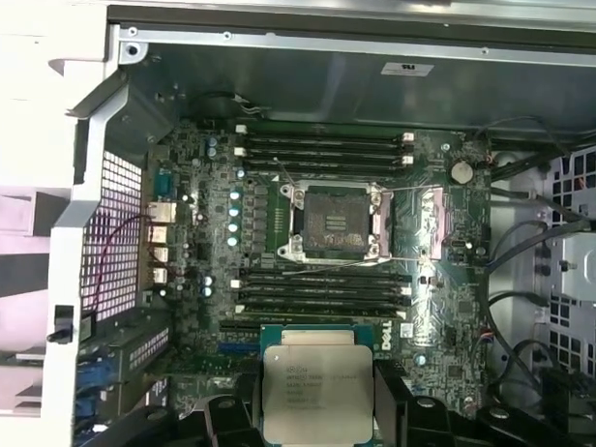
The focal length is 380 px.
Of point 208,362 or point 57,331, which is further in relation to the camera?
point 208,362

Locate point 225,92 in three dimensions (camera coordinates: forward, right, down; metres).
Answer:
(0.299, -0.056, -0.102)

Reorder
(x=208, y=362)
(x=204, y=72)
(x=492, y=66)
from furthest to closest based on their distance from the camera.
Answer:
(x=208, y=362)
(x=204, y=72)
(x=492, y=66)

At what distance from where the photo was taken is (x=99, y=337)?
241 mm

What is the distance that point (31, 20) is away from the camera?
20.1 cm

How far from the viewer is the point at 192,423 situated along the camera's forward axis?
0.102 metres

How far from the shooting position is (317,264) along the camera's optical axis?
349 mm

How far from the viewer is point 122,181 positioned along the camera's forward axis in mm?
277

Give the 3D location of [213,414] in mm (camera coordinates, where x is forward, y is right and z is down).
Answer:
(100, -23, 51)

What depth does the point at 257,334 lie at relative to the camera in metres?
0.338

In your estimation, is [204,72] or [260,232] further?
[260,232]

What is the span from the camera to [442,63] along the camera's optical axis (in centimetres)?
22.7

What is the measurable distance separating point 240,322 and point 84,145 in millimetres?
195

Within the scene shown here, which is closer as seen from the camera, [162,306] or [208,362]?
[208,362]

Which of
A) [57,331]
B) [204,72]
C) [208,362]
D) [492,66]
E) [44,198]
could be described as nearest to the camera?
[57,331]

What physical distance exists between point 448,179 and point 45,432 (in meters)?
0.348

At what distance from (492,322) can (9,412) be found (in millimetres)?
451

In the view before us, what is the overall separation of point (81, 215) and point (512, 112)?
321 millimetres

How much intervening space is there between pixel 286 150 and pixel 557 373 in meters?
0.286

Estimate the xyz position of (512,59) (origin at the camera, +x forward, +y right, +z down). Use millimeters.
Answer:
(208, 117, -90)

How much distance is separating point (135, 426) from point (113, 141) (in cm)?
21.2

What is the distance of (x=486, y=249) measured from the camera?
35.5 centimetres

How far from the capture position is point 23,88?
1.200 feet
